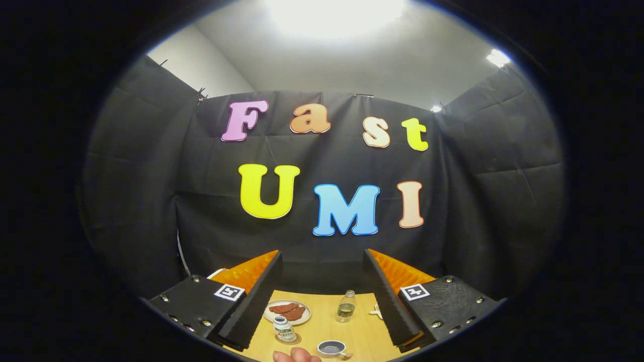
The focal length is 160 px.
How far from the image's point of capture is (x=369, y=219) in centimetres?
81.6

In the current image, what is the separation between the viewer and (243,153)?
30.91 inches

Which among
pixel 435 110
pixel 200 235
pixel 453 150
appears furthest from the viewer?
pixel 435 110

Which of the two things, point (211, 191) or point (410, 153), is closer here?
point (211, 191)

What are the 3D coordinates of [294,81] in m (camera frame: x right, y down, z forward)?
(-0.409, -1.516, 1.627)

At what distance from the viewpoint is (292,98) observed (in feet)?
2.87

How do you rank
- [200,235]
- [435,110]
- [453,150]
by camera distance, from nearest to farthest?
1. [200,235]
2. [453,150]
3. [435,110]

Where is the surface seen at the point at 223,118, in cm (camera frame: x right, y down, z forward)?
(-63.9, -48.9, 78.5)

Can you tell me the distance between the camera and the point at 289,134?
2.739ft

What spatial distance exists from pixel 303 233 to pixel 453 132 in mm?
1150

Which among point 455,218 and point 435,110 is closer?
point 455,218

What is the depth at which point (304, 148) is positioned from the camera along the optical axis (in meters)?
0.83

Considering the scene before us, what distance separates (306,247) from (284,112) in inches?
33.92

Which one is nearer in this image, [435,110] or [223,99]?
[223,99]

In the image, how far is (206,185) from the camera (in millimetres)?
725

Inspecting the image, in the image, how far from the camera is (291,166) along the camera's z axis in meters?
0.81

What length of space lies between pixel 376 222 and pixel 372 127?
0.62m

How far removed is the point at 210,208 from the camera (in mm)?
714

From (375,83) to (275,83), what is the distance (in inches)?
49.42

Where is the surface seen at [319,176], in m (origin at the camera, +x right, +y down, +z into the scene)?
(-0.036, -0.062, 0.823)

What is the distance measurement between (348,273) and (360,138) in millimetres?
848

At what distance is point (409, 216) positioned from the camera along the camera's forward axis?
83.2 cm

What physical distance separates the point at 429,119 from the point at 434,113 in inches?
3.64
